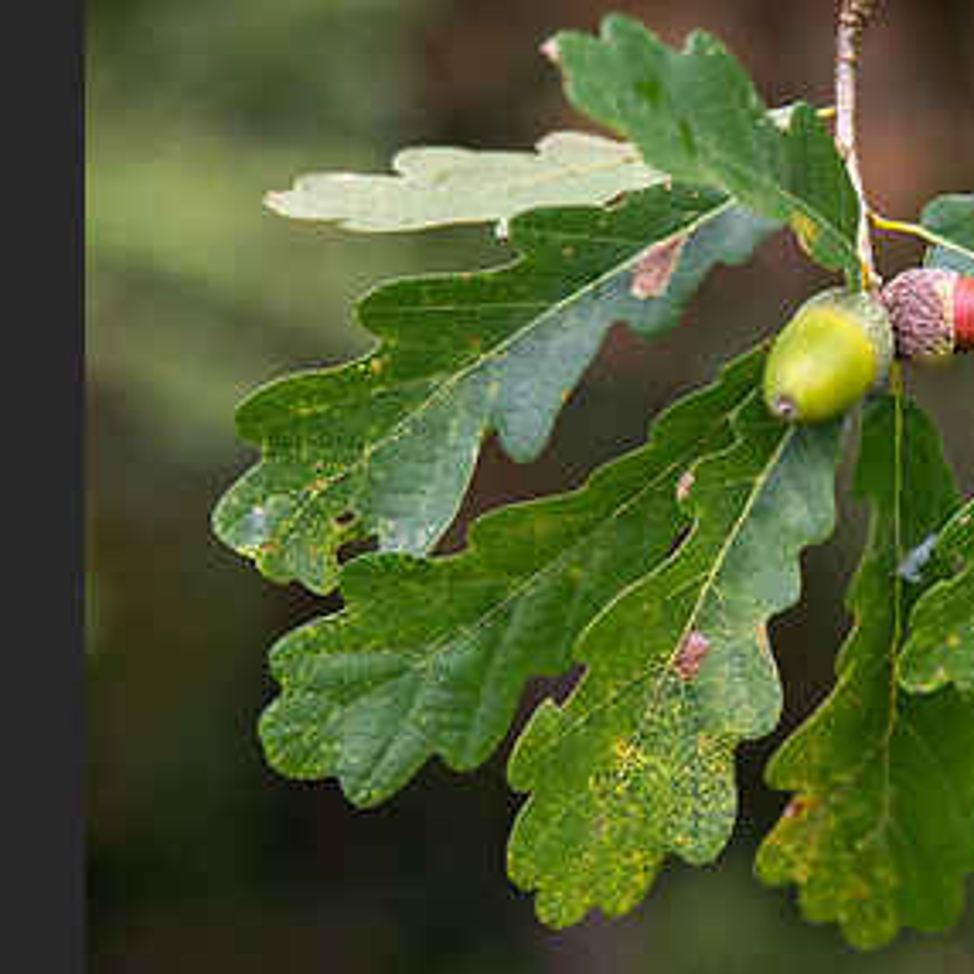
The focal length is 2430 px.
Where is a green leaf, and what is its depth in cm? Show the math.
Position in the image: (458, 379)
Edge pixels: (226, 543), (716, 195)
Apparent size = √((716 − 226)² + (543 − 195)²) = 601 px
Physical size ≈ 9.2 cm
Distance from the camera = focal length × physical size / apparent size = 2430 × 9.2 / 601 = 37.2 cm
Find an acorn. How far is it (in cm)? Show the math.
Position in the image: (829, 355)
Edge pixels: (774, 413), (876, 301)
Apparent size = √((876 − 774)² + (413 − 301)²) = 151 px
Physical size ≈ 2.2 cm
Distance from the camera = focal length × physical size / apparent size = 2430 × 2.2 / 151 = 35.4 cm
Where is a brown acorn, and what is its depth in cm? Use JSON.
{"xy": [941, 311], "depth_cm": 37.0}
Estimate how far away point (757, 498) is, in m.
0.376
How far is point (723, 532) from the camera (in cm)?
37.4
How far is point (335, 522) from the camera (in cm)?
37.4
